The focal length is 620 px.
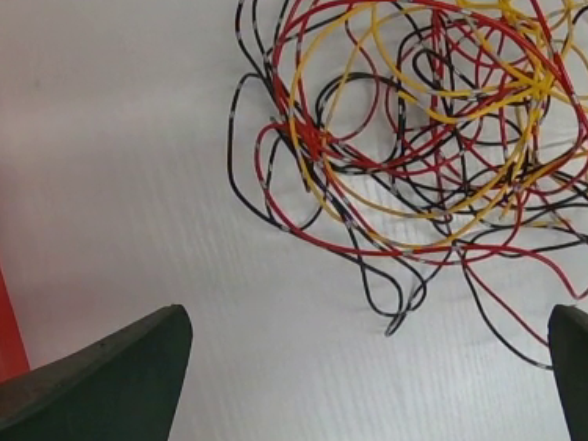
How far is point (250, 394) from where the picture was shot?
10.14 inches

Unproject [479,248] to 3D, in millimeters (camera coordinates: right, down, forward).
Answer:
(78, 12, 259)

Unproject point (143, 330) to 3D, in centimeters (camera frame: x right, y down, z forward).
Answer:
(-3.2, 2.3, 12.9)

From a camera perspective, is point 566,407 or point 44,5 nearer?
point 566,407

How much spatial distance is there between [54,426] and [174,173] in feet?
0.55

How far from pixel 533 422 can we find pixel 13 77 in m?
0.26

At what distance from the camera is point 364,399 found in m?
0.26

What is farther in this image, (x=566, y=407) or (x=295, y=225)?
(x=295, y=225)

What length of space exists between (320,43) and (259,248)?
8.8 centimetres

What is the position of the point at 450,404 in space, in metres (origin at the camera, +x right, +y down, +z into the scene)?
(0.068, 0.082, 0.264)

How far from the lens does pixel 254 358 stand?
25.7 cm

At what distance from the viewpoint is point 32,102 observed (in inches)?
9.74

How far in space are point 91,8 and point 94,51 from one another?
0.052 ft

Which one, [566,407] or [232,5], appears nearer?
[566,407]

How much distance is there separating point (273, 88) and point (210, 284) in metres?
0.08

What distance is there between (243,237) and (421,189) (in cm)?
7.7

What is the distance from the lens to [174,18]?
25.0 centimetres

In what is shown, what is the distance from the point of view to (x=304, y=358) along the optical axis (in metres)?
0.26

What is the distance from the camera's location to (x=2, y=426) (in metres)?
0.08

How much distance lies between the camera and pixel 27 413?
8.7 centimetres

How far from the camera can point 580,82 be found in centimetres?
26.2
